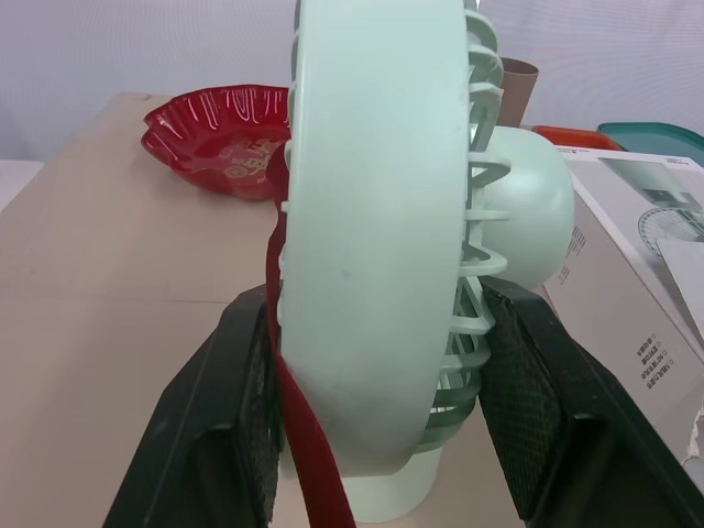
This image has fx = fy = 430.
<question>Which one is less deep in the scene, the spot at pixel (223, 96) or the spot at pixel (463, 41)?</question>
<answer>the spot at pixel (463, 41)</answer>
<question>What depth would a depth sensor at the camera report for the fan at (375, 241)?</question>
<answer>0.062 metres</answer>
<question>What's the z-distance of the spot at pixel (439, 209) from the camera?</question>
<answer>0.062 metres</answer>
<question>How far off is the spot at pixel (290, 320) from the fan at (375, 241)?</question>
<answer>0.017 metres</answer>
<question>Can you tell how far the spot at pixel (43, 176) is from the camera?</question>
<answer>0.403 metres</answer>
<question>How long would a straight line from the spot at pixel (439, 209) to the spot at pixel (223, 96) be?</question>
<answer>0.516 metres</answer>
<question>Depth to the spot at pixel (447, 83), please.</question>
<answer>0.064 metres</answer>
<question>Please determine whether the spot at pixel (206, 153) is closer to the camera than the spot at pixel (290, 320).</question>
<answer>no</answer>
